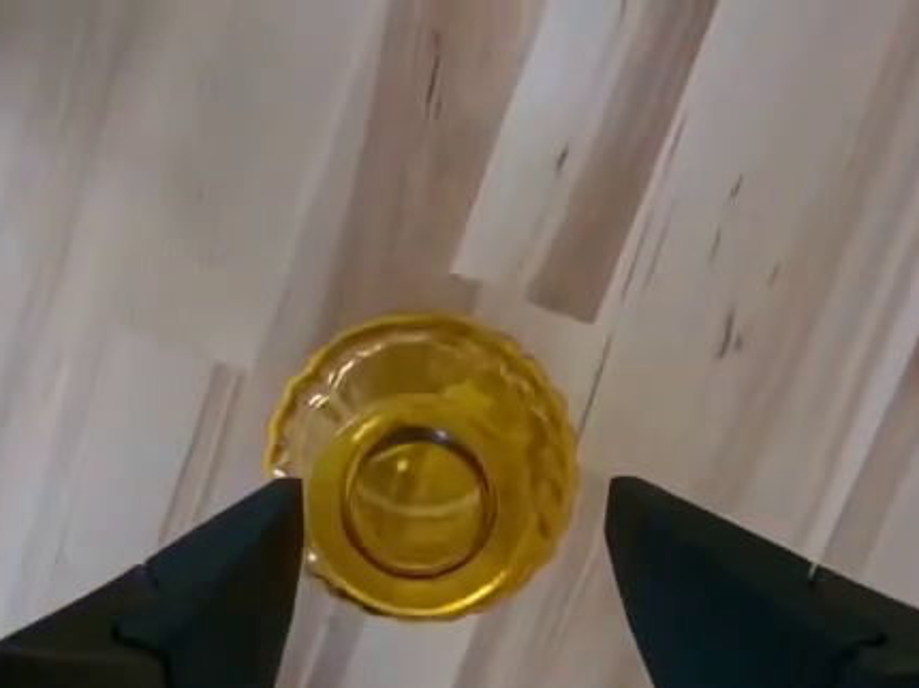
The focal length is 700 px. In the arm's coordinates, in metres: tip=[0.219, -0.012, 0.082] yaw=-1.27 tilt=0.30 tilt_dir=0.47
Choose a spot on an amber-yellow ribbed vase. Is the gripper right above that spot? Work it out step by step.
Amber-yellow ribbed vase: at (424, 464)
Where the gripper would land: (465, 507)
Error right in the image ≈ -0.006 m
Error up in the image ≈ 0.006 m
Image right, in the arm's axes = (cos(yaw), sin(yaw)) = (cos(-1.27), sin(-1.27)) = (0.296, -0.955)
Image up, in the arm's axes = (-sin(yaw), cos(yaw)) = (0.955, 0.296)
Move = error right · image right + error up · image up = -0.006 · (0.296, -0.955) + 0.006 · (0.955, 0.296) = (0.004, 0.008) m
Goal = tip + move = (0.219, -0.012) + (0.004, 0.008) = (0.223, -0.004) m
Distance to move = √(0.004² + 0.008²) = 0.009 m
Lined up (within 0.02 m)? 0.009 < 0.02, so yes
